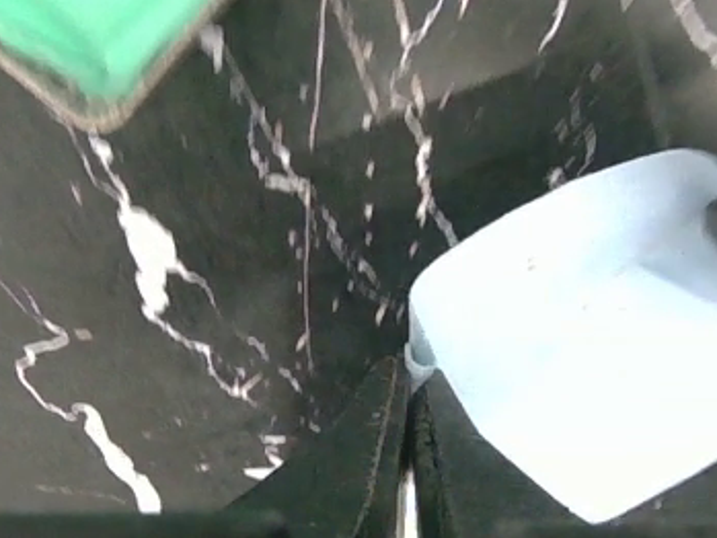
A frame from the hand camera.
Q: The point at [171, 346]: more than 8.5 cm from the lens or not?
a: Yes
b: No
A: a
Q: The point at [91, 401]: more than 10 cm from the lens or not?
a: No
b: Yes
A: b
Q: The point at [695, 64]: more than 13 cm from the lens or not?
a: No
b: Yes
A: b
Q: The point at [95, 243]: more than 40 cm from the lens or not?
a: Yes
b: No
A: b
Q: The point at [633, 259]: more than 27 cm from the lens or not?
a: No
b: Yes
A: a
